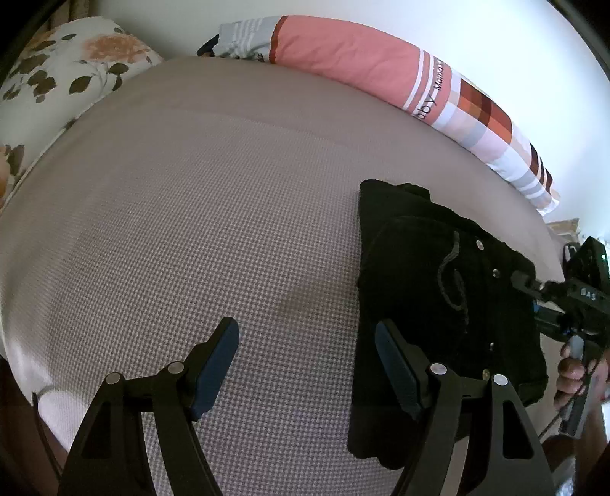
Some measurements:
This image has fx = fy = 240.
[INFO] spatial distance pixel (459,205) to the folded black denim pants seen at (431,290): 22 cm
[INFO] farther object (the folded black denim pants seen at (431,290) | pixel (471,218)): pixel (471,218)
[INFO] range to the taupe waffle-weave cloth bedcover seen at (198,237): 16 cm
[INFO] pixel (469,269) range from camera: 14 cm
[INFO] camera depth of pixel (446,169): 32 cm
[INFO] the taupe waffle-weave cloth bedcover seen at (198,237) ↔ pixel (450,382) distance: 17 cm
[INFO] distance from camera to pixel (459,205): 27 cm
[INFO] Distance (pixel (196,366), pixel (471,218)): 35 cm
